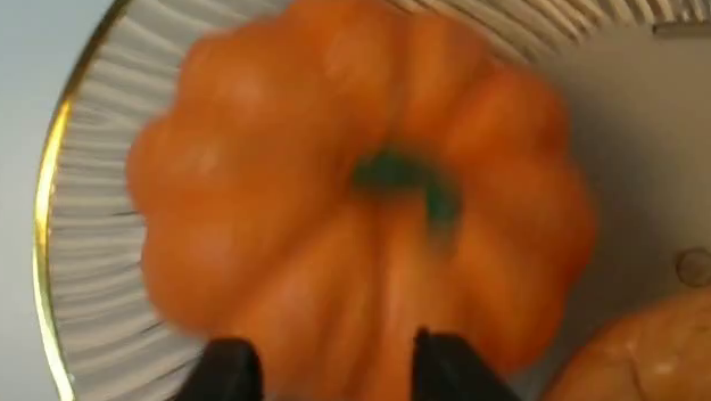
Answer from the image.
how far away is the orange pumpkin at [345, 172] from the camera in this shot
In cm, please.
18.0 centimeters
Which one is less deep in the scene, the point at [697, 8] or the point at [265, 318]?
the point at [265, 318]
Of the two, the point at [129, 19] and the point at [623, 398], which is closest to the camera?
the point at [623, 398]
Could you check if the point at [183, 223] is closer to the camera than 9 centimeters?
nope
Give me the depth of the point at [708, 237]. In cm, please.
21.9 centimeters
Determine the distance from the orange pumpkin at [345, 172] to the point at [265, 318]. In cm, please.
2.9 centimeters
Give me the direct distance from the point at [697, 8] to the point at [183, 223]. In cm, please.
12.4 centimeters
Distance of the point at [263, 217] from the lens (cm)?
17.4 centimeters
